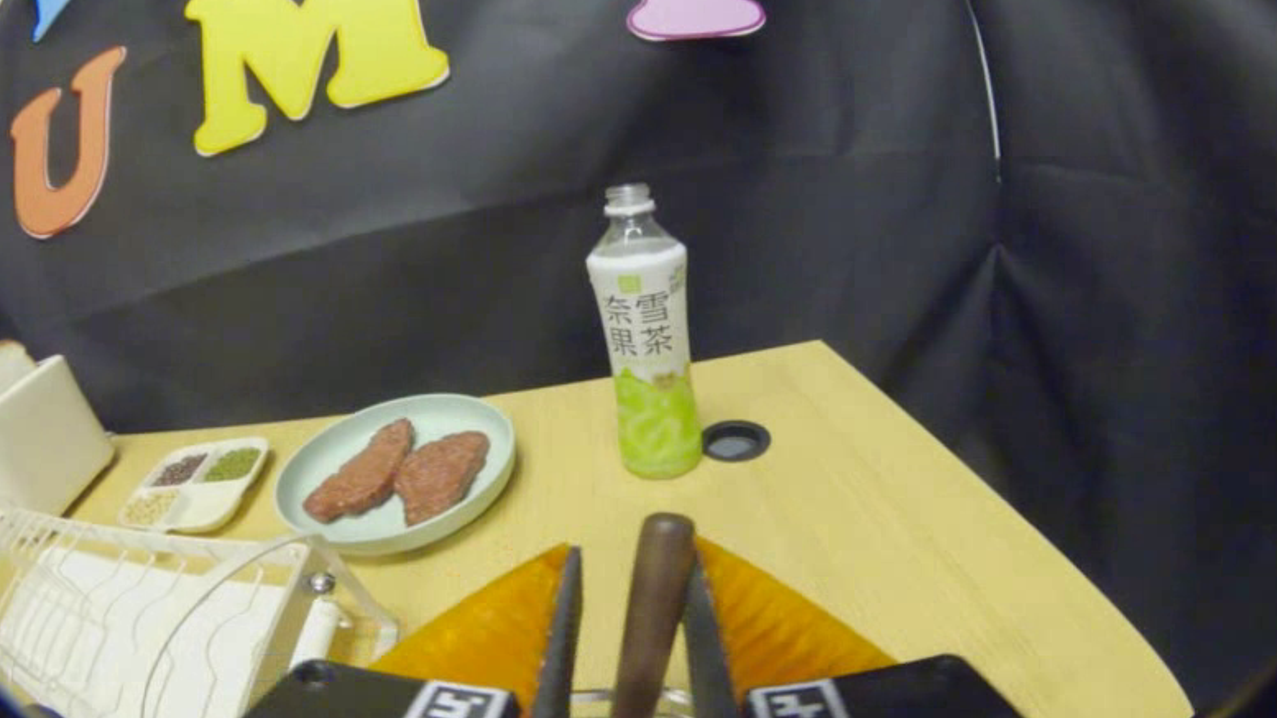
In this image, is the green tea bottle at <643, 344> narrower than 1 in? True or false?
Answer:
False.
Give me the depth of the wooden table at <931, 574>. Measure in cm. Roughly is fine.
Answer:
About 23 cm.
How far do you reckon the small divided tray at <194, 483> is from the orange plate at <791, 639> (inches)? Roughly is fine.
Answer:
Somewhere around 21 in.
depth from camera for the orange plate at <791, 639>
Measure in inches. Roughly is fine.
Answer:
Estimated at 3 in.
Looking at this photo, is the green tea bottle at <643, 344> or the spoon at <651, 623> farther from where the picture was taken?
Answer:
The green tea bottle.
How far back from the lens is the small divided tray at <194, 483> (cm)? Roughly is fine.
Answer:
Around 35 cm.
